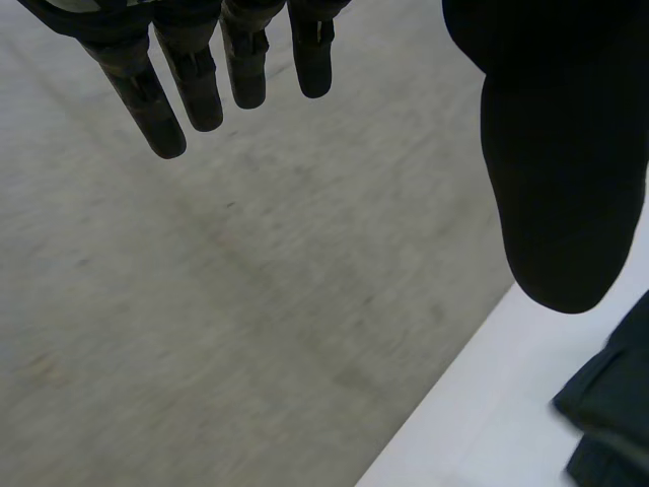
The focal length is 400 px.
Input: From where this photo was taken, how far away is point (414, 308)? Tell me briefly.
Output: 653 mm.
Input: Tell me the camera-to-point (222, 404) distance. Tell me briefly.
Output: About 546 mm from the camera.
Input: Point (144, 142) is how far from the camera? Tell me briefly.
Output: Its depth is about 613 mm.
